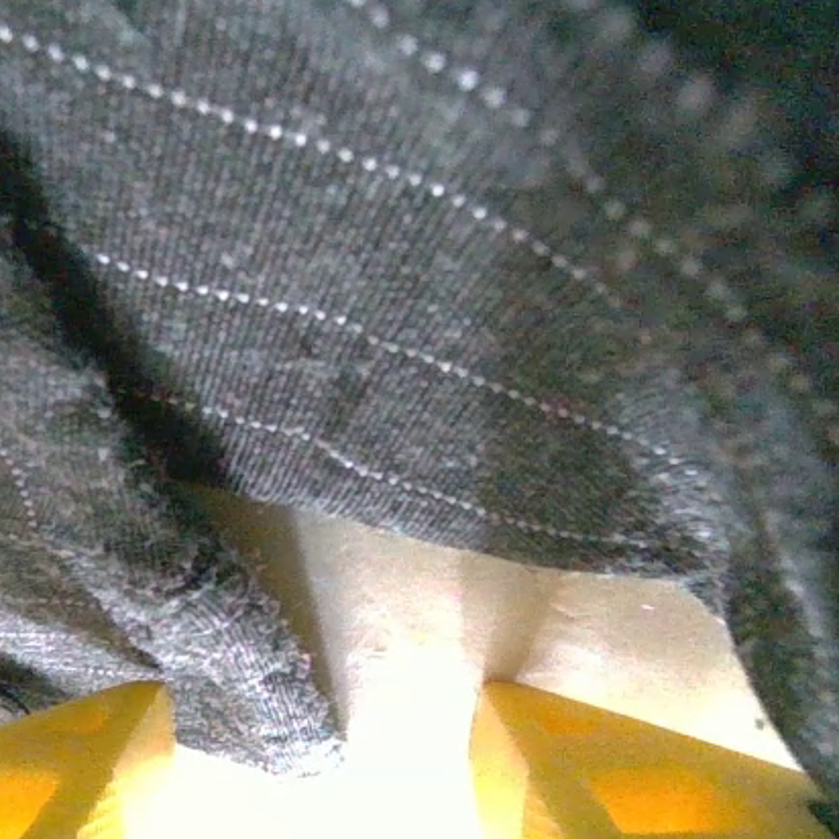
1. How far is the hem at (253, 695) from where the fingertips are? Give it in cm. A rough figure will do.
About 1 centimetre.
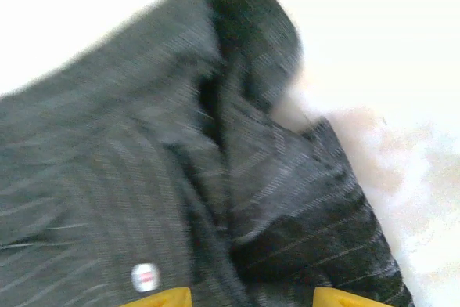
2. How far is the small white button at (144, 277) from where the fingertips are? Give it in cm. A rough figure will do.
About 5 centimetres.
